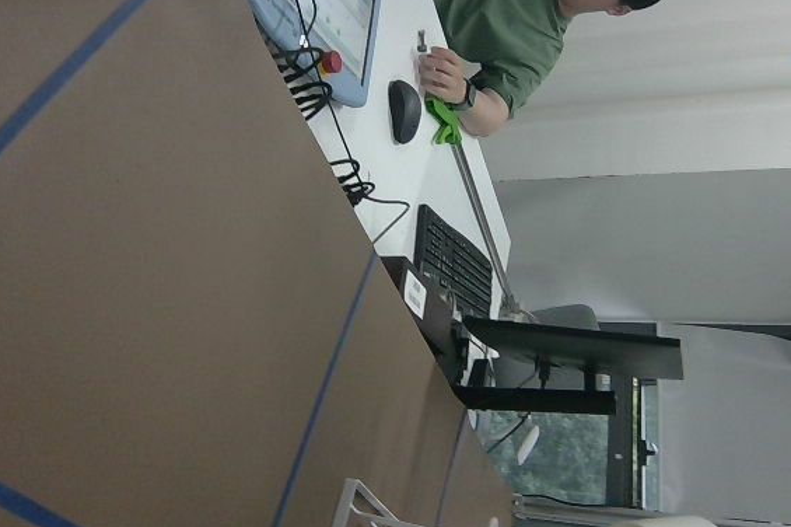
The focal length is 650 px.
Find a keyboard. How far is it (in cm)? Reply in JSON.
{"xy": [448, 258], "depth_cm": 128.7}
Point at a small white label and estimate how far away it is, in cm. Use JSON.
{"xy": [413, 290], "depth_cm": 99.3}
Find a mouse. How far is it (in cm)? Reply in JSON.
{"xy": [405, 101], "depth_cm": 109.8}
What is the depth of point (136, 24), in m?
0.46
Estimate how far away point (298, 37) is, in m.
0.79
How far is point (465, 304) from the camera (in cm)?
137.8
